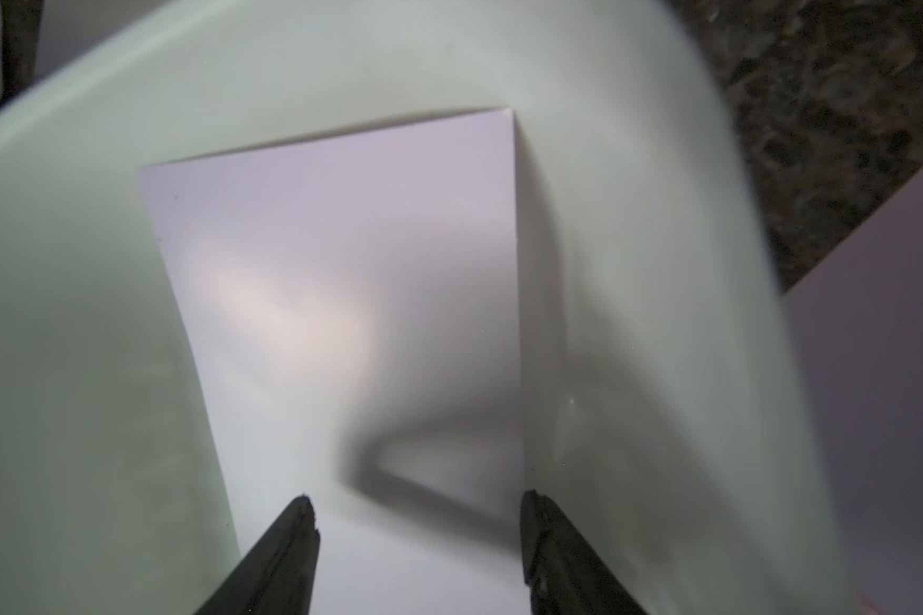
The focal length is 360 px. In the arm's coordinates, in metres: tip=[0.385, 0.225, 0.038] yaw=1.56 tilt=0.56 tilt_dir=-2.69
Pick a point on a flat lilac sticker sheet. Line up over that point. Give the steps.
Flat lilac sticker sheet: pixel (331, 255)
Spot straight below the gripper: (430, 487)
Offset right in the image: about -0.022 m
Offset up in the image: about 0.064 m
Image right, in the arm's axes = (cos(yaw), sin(yaw)) = (cos(1.56), sin(1.56)) = (0.011, 1.000)
Image up, in the arm's axes = (-sin(yaw), cos(yaw)) = (-1.000, 0.011)
Move = offset right * image right + offset up * image up = -0.022 * (0.011, 1.000) + 0.064 * (-1.000, 0.011) = (-0.064, -0.021) m
Target = tip + move = (0.385, 0.225) + (-0.064, -0.021) = (0.321, 0.204) m
Length of the move = sqrt((-0.064)^2 + (-0.021)^2) = 0.067 m
Lined up to begin with (within 0.02 m)? 0.067 >= 0.02, so no
